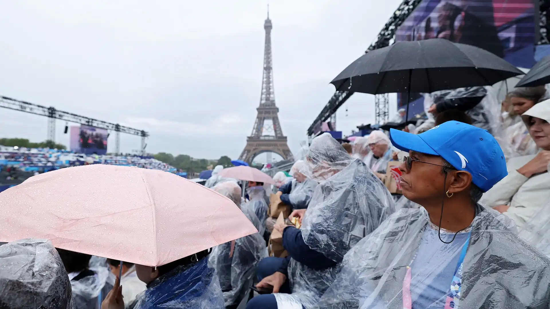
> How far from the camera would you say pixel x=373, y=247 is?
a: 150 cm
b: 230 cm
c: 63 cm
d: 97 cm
d
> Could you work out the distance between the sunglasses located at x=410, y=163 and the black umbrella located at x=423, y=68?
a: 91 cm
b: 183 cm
a
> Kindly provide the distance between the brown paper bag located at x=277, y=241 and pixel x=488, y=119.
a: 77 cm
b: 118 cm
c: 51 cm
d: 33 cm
b
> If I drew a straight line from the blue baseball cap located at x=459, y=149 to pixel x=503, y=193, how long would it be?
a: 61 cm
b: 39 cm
a
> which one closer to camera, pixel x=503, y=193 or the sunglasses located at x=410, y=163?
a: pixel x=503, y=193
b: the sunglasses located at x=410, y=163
b
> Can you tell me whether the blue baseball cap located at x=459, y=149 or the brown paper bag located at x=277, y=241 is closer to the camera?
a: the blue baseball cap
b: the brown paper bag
a
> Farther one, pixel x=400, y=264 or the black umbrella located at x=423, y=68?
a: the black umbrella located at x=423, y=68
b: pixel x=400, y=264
a
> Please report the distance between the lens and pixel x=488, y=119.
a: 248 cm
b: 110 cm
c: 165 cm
c
